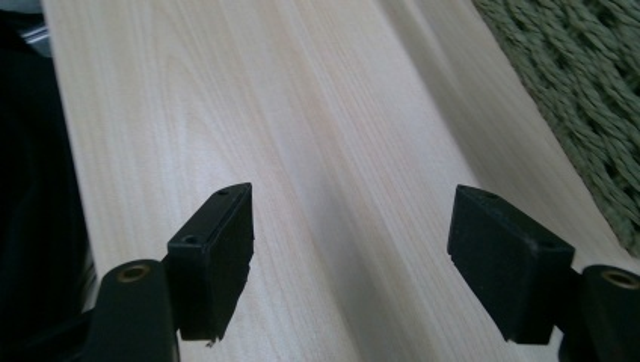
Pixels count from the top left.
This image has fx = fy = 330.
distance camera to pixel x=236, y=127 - 17 centimetres
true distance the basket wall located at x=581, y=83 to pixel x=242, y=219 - 14 centimetres
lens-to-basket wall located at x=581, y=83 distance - 13 centimetres
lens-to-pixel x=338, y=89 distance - 17 centimetres
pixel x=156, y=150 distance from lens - 18 centimetres
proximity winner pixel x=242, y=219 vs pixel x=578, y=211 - Pixel x=242, y=219
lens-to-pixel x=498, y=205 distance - 8 centimetres
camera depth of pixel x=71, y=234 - 24 centimetres
